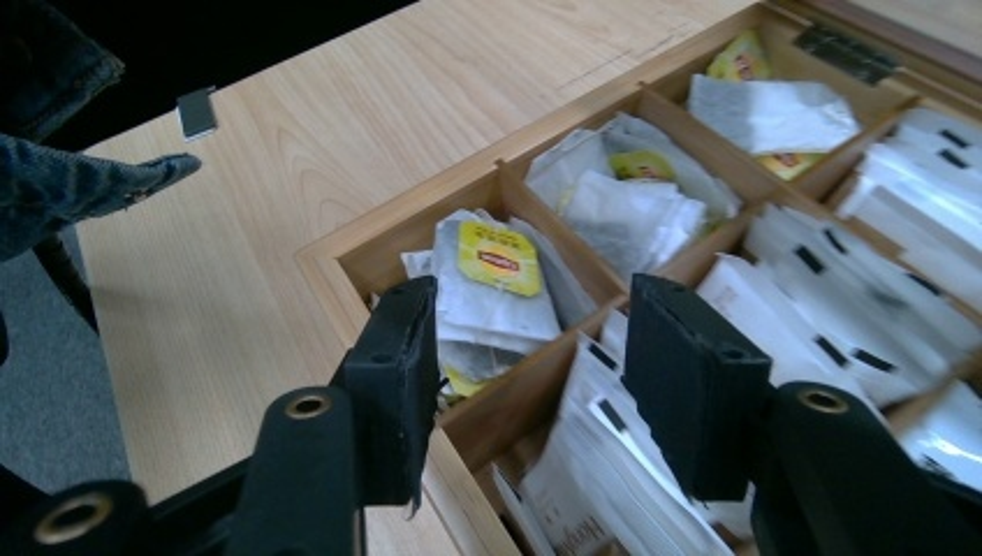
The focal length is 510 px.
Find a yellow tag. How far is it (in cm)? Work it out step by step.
Pixel: (496, 253)
Endpoints: (459, 245), (539, 270)
Apparent size = √((539 - 459)² + (270 - 245)²) = 84 px
Actual size ≈ 2.8 cm
Distance = focal length · actual size / apparent size = 510 · 2.8 / 84 = 17.0 cm
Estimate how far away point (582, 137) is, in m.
0.19
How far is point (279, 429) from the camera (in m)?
0.06
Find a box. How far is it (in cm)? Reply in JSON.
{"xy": [496, 425], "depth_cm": 15.4}
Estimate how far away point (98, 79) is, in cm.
15.7
